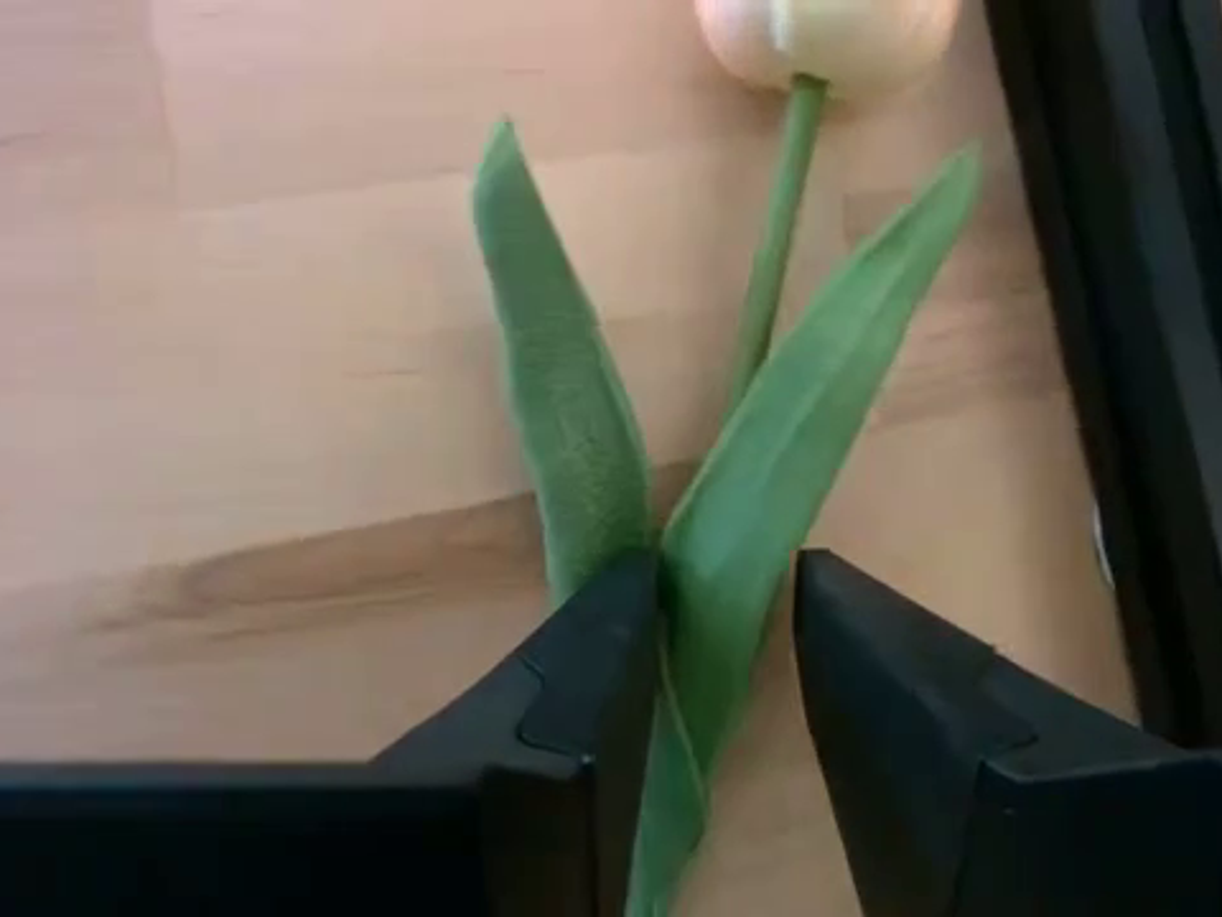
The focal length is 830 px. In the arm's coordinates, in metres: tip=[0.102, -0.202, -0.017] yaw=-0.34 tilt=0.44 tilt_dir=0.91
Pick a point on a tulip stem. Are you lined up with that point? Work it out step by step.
Tulip stem: pixel (805, 103)
Spot straight below the gripper: (742, 589)
Error right in the image: about 0.008 m
Error up in the image: about 0.065 m
Image right, in the arm's axes = (cos(yaw), sin(yaw)) = (cos(-0.34), sin(-0.34)) = (0.943, -0.333)
Image up, in the arm's axes = (-sin(yaw), cos(yaw)) = (0.333, 0.943)
Move = error right * image right + error up * image up = 0.008 * (0.943, -0.333) + 0.065 * (0.333, 0.943) = (0.029, 0.059) m
Goal = tip + move = (0.102, -0.202) + (0.029, 0.059) = (0.131, -0.143) m
Length of the move = sqrt(0.029^2 + 0.059^2) = 0.066 m
Lined up (within 0.02 m)? 0.066 >= 0.02, so no
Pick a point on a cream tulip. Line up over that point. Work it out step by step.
Cream tulip: pixel (861, 42)
Spot straight below the gripper: (742, 589)
Error right in the image: about 0.013 m
Error up in the image: about 0.070 m
Image right, in the arm's axes = (cos(yaw), sin(yaw)) = (cos(-0.34), sin(-0.34)) = (0.943, -0.333)
Image up, in the arm's axes = (-sin(yaw), cos(yaw)) = (0.333, 0.943)
Move = error right * image right + error up * image up = 0.013 * (0.943, -0.333) + 0.070 * (0.333, 0.943) = (0.036, 0.062) m
Goal = tip + move = (0.102, -0.202) + (0.036, 0.062) = (0.138, -0.140) m
Length of the move = sqrt(0.036^2 + 0.062^2) = 0.072 m
Lined up already (within 0.02 m)? 0.072 >= 0.02, so no
